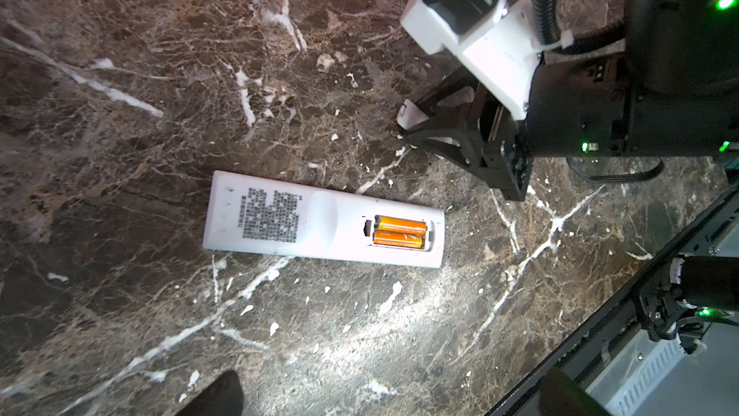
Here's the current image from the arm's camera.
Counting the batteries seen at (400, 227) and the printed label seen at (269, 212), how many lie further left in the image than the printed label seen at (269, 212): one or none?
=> none
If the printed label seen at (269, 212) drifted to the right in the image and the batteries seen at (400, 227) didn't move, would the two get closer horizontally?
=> yes
